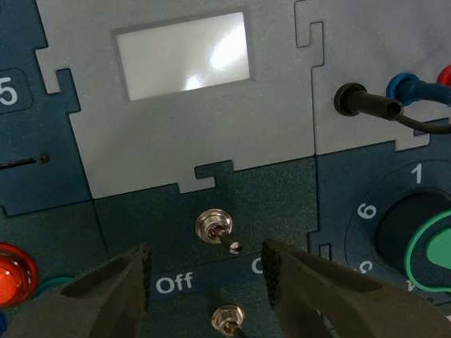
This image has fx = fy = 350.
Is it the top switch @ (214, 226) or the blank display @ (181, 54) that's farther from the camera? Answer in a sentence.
Comparing the blank display @ (181, 54) and the top switch @ (214, 226), the more distant object is the top switch.
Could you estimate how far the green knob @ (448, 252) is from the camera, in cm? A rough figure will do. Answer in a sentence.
Measured from the camera, the green knob @ (448, 252) is 15 cm away.
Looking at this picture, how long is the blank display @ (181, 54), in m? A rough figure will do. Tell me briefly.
Lengthwise, the blank display @ (181, 54) comes in at around 0.05 m.
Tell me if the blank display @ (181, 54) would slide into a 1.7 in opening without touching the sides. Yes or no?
Yes.
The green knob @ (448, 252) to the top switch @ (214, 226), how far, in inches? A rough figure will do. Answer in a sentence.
Taking depth into account, the green knob @ (448, 252) and the top switch @ (214, 226) are 4 in apart.
